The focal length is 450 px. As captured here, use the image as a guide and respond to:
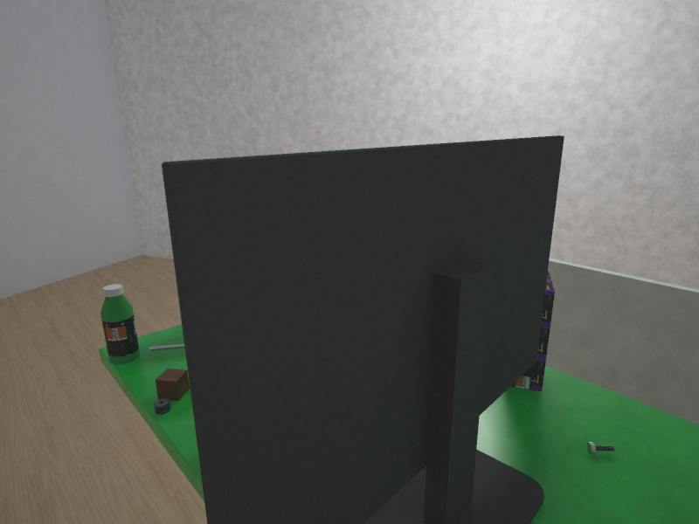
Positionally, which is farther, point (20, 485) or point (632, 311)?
point (20, 485)

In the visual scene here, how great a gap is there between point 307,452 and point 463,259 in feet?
0.728

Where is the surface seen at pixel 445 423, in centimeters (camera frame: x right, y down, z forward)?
(8.9, 14.9, 42.0)

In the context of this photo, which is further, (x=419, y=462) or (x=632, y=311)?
(x=632, y=311)

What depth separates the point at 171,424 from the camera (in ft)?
2.105

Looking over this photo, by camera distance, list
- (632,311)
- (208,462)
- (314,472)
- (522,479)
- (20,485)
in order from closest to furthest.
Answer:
(208,462) → (314,472) → (522,479) → (632,311) → (20,485)

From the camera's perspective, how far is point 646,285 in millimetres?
898

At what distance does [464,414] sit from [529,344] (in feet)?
0.728

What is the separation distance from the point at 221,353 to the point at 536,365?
58.9cm

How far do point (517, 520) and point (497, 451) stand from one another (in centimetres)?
11.7

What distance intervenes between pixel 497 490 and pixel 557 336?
2.110 ft

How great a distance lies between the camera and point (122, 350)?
2.618ft

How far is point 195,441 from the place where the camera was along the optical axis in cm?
60.6

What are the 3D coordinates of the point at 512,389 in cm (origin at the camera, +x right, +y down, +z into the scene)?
(25.8, 20.1, 71.7)

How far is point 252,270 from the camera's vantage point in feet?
0.820

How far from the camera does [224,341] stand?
0.245 metres

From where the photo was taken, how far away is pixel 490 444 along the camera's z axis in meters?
0.595

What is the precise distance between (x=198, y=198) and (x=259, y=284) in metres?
0.061

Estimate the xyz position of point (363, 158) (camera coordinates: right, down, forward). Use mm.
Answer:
(9, -68, 298)

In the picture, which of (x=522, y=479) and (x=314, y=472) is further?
(x=522, y=479)

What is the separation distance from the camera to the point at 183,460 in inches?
22.61

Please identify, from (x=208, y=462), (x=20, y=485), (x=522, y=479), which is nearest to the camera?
(x=208, y=462)

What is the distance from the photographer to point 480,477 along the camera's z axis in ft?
1.726
